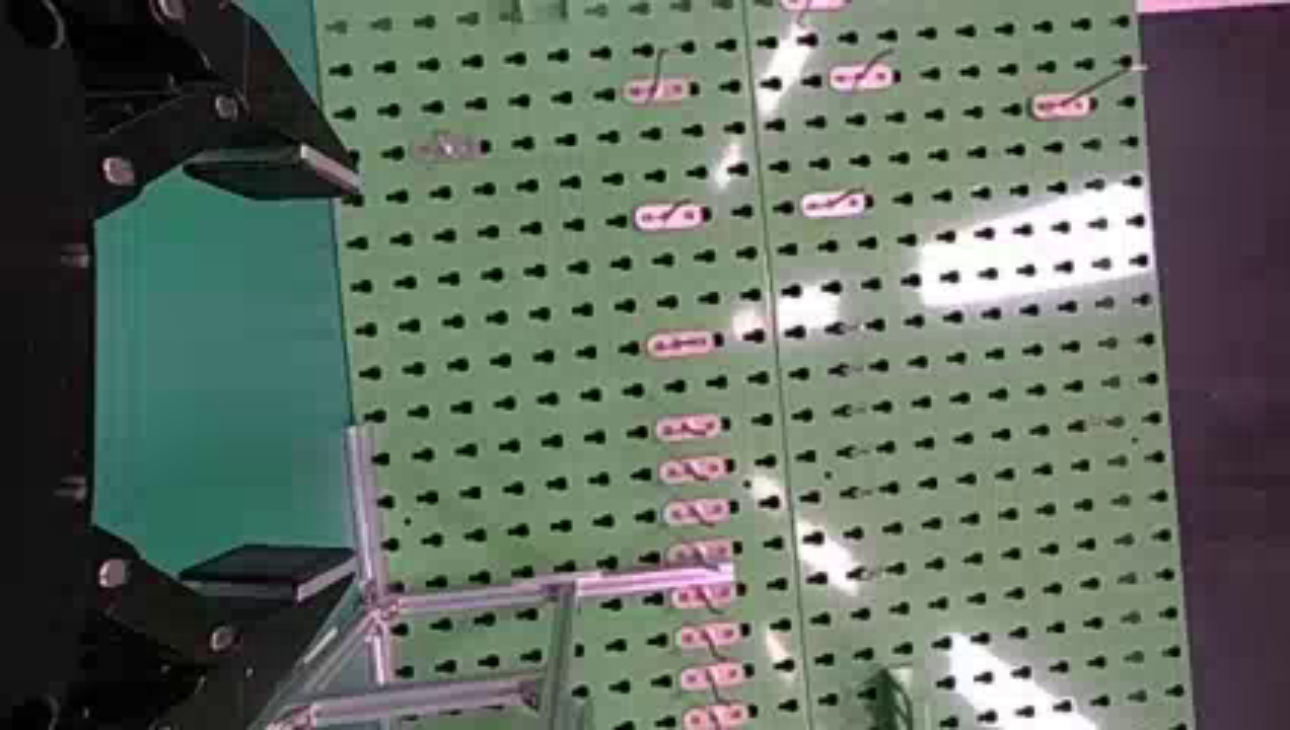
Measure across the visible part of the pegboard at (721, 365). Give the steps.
Physical size ≈ 99.2 cm
Endpoints: (351, 365), (1163, 365)
Size in pixels = 1163 − 351 = 812 px
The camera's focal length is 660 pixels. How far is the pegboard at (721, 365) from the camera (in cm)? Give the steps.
Depth = focal length × physical size / size in pixels = 660 × 99.2 / 812 = 80.6 cm
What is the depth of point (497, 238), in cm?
75.7
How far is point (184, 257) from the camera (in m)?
0.490
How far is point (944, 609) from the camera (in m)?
0.803
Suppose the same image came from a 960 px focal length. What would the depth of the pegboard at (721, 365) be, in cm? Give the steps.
Depth = focal length × physical size / size in pixels = 960 × 99.2 / 812 = 117.3 cm
